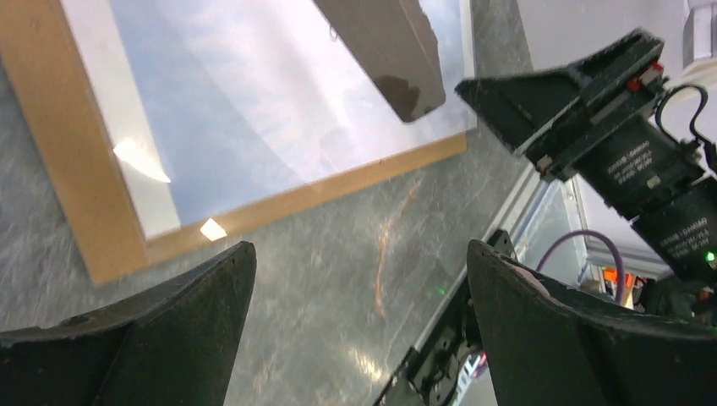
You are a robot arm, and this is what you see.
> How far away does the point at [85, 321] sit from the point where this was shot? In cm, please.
Depth: 7.4 centimeters.
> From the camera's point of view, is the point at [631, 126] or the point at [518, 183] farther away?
The farther one is the point at [518, 183].
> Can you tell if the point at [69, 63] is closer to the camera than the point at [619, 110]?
yes
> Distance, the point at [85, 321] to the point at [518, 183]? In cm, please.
It's about 45.0 centimeters.
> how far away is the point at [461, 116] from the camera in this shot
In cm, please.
Looks like 34.4 centimeters.
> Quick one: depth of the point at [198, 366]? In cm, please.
The depth is 9.7 centimeters.
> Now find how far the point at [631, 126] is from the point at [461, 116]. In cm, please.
That's roughly 13.8 centimeters.
